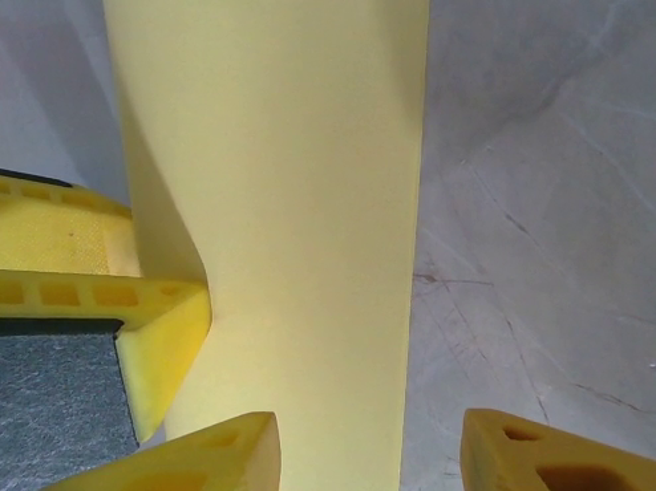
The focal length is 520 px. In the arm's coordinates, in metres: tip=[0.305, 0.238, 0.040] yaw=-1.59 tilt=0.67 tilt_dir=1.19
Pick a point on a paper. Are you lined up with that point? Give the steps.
Paper: at (267, 41)
Going straight down, the gripper lands at: (449, 374)
Offset right in the picture ≈ -0.048 m
Offset up in the picture ≈ 0.074 m
Picture right, in the arm's axes = (cos(yaw), sin(yaw)) = (cos(-1.59), sin(-1.59)) = (-0.019, -1.000)
Picture up, in the arm's axes = (-sin(yaw), cos(yaw)) = (1.000, -0.019)
Move = offset right × picture right + offset up × picture up = -0.048 × (-0.019, -1.000) + 0.074 × (1.000, -0.019) = (0.075, 0.047) m
Goal = tip + move = (0.305, 0.238) + (0.075, 0.047) = (0.380, 0.285) m
Length of the move = √(0.075² + 0.047²) = 0.089 m
Lined up (within 0.02 m)? 0.089 ≥ 0.02, so no
